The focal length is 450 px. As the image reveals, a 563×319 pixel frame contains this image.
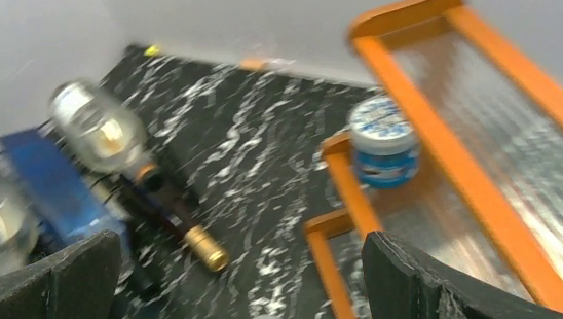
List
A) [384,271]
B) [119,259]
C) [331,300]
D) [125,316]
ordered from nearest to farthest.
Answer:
[384,271] < [119,259] < [331,300] < [125,316]

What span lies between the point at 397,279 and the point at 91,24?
102.8cm

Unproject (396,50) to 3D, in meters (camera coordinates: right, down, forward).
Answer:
(0.097, -0.091, 0.386)

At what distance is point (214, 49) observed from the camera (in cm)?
95.0

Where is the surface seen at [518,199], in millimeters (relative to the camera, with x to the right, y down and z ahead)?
(141, 24, 269)

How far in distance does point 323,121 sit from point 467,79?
0.419 m

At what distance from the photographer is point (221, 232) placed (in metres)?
0.649

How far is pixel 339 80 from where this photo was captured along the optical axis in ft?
2.713

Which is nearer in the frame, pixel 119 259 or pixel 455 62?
pixel 119 259

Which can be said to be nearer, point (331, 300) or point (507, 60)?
point (507, 60)

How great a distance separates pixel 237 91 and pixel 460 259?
0.575 metres

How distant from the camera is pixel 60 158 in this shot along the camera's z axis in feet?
1.901

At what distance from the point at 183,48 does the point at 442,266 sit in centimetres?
96.1

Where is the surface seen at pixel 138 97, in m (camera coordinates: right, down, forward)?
(-0.295, -0.127, 0.912)

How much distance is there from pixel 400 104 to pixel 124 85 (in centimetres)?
75.6

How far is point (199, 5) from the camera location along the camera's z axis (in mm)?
888

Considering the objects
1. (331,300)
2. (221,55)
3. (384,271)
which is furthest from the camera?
(221,55)

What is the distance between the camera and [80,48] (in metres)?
0.967

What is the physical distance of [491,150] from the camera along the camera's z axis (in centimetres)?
29.8

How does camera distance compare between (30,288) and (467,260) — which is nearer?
(30,288)

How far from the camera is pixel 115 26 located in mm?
1037

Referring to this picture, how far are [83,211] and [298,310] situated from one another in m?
0.283

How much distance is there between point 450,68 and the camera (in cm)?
36.2
